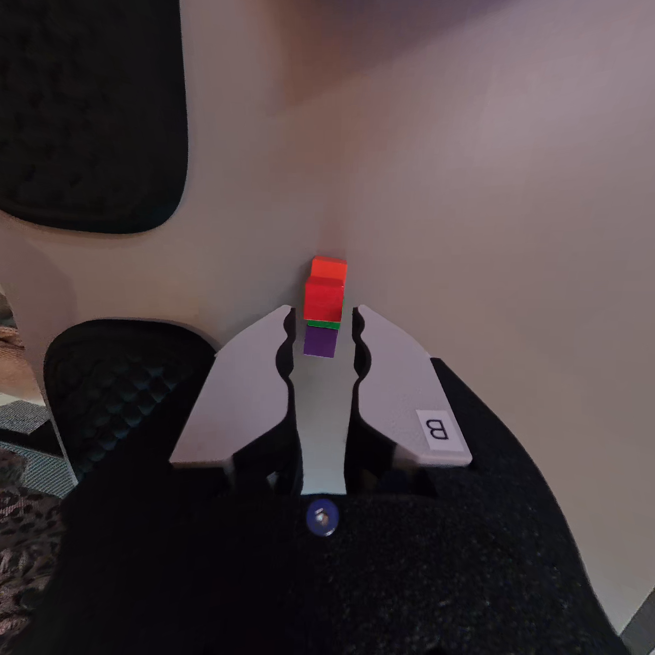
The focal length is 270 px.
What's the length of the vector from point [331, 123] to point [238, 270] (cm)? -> roughly 10 centimetres
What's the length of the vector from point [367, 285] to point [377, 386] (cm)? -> roughly 11 centimetres
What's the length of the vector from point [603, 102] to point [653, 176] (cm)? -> roughly 5 centimetres
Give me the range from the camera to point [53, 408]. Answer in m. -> Close to 0.20 metres.
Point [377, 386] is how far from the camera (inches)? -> Its depth is about 3 inches.
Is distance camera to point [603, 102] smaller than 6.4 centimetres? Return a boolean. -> false
